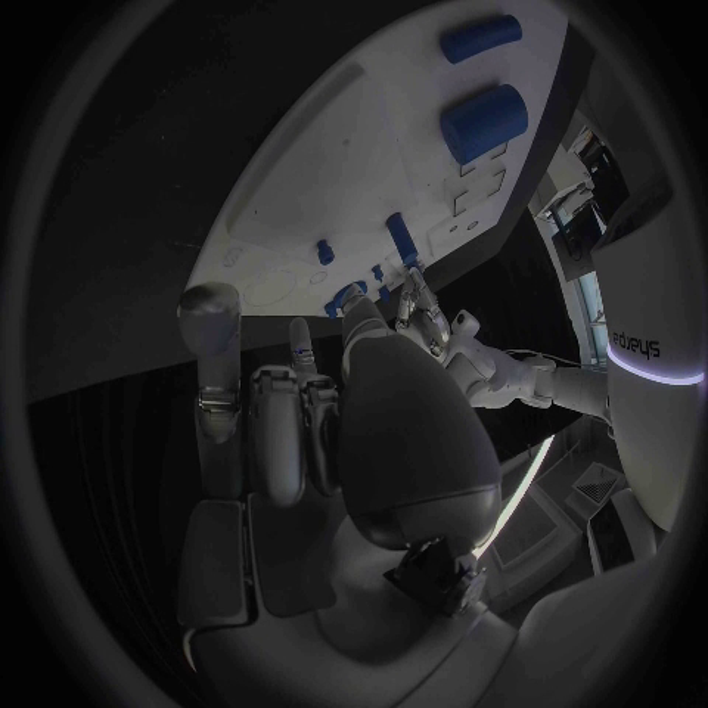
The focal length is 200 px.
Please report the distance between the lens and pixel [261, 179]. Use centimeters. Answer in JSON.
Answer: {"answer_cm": 8.7}
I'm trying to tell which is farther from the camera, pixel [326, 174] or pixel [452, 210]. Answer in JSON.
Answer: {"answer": "pixel [452, 210]"}
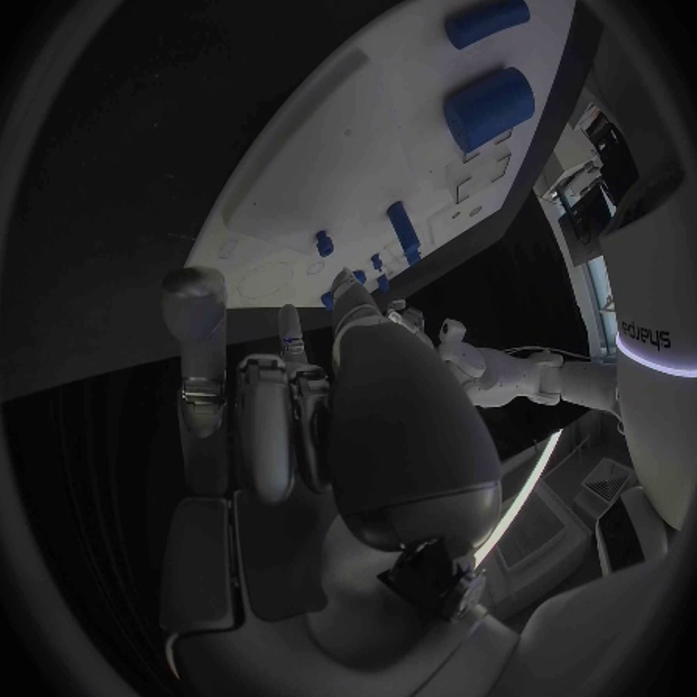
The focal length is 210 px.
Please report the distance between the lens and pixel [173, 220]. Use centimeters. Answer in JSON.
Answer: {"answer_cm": 9.6}
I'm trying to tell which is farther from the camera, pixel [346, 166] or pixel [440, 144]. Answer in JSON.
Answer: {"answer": "pixel [440, 144]"}
